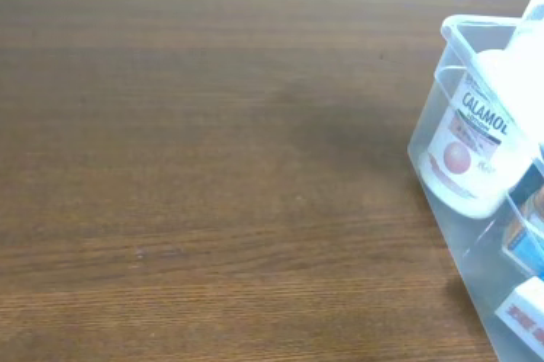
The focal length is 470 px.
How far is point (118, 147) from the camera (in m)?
0.35
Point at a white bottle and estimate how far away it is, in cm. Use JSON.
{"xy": [474, 160], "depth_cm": 29.3}
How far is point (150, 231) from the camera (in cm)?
29.9
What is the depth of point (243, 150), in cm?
36.1
